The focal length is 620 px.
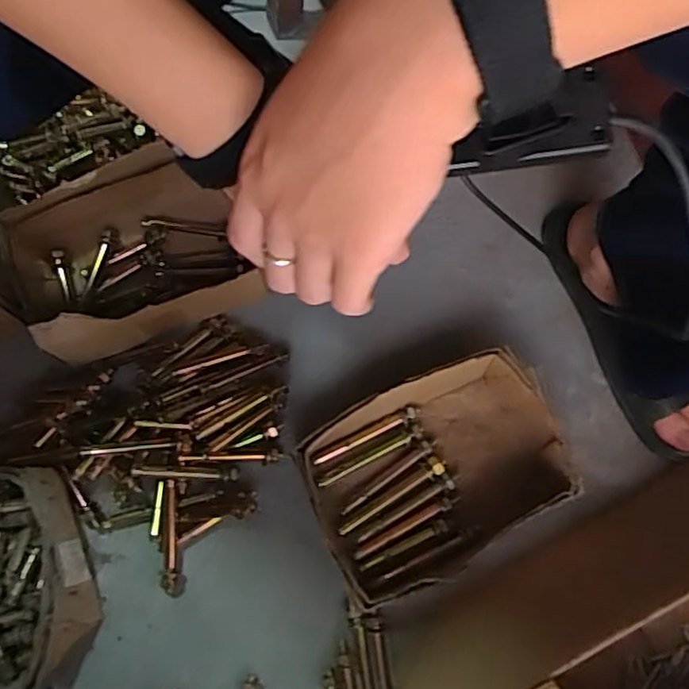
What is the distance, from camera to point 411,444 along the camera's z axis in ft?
1.958

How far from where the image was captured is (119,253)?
662 mm

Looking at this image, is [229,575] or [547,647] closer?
[547,647]

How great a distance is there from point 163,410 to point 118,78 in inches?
14.35

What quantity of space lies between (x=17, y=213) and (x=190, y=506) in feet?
1.090

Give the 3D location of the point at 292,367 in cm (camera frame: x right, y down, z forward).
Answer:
(-5.3, 2.3, 63.1)

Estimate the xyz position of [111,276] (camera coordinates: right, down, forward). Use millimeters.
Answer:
(-245, -71, 653)

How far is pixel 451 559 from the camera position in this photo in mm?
547

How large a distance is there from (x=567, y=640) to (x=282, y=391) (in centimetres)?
32.2

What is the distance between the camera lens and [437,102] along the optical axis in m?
0.193

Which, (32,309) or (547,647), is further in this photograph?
(32,309)

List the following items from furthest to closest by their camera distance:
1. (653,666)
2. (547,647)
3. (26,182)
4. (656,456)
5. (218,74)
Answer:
(26,182)
(656,456)
(653,666)
(547,647)
(218,74)

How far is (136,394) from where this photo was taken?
0.623m

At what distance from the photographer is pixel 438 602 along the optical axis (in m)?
0.572

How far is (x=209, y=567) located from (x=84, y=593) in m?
0.109

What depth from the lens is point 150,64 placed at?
0.263 metres

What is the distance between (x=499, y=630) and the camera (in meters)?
0.504

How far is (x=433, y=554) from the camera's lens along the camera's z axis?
56.6 centimetres

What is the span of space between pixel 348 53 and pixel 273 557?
0.496 meters

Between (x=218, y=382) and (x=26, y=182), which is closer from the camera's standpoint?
(x=218, y=382)

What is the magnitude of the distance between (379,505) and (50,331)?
34.0 cm

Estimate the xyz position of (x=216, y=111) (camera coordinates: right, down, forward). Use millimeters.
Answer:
(-58, -105, 279)

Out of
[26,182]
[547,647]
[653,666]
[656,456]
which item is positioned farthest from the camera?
[26,182]
